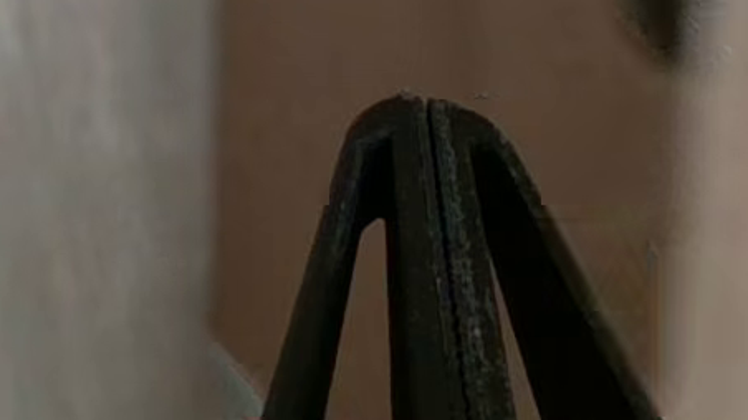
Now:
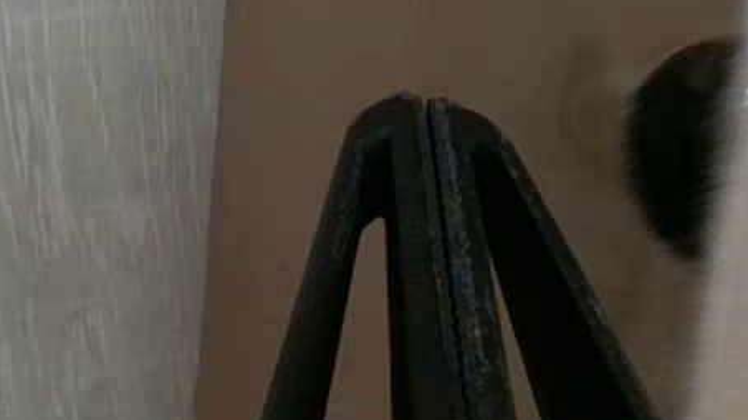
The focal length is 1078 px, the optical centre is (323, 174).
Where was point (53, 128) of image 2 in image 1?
[99, 55]
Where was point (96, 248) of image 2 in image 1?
[137, 166]
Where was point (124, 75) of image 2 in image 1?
[158, 4]
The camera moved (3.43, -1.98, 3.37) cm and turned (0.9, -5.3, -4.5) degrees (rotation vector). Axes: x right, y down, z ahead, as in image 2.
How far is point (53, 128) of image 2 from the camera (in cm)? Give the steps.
Same point in image 1: (99, 55)
Lens distortion: small
Without the rotation = (99, 55) rotated by (-0.9, 5.3, 4.5) degrees = (211, 61)
Parallax in x = 211 - 53 = 158 px
Pixels from centre = 211 - 323 = -112 px
Depth = (focal length × move right - pixels from centre × move ahead) / parallax = (1078 × 3.43 - (-112) × 3.37) / 158 = (3697.54 - (-377.44)) / 158 = 4074.98 / 158 = 25.8 cm
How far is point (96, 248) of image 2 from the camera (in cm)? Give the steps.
Same point in image 1: (137, 166)
Lens distortion: small
Without the rotation = (137, 166) rotated by (-0.9, 5.3, 4.5) degrees = (239, 172)
Parallax in x = 239 - 96 = 143 px
Pixels from centre = 239 - 323 = -84 px
Depth = (focal length × move right - pixels from centre × move ahead) / parallax = (1078 × 3.43 - (-84) × 3.37) / 143 = (3697.54 - (-283.08)) / 143 = 3980.62 / 143 = 27.8 cm
